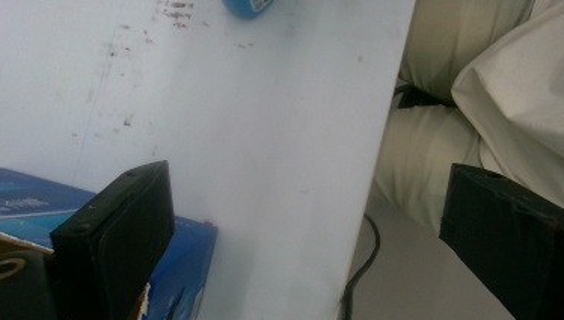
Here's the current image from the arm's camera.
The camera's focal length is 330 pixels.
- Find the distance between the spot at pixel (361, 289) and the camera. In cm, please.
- 89.3 centimeters
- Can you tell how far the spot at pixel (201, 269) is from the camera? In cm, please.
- 28.7 centimeters
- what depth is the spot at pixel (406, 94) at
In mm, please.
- 525 millimeters
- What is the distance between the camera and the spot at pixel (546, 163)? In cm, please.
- 36.1 centimeters
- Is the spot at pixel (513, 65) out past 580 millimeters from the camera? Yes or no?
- no
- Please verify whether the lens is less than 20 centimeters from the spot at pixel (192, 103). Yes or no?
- no
